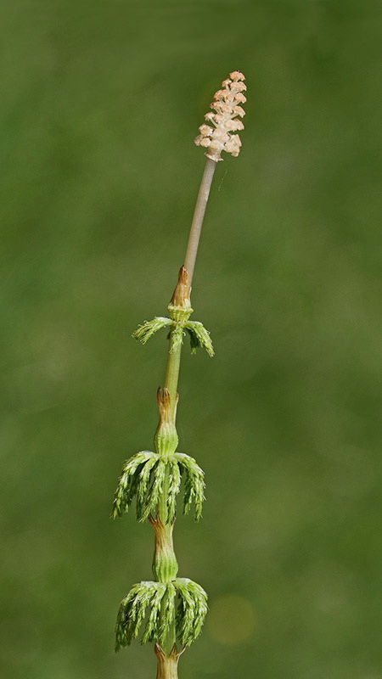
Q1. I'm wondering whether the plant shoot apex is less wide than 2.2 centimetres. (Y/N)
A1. Y

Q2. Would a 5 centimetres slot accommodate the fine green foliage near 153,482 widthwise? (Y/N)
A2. Y

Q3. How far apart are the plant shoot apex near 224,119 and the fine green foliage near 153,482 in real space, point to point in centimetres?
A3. 8.4

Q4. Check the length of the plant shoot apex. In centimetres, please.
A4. 2.1

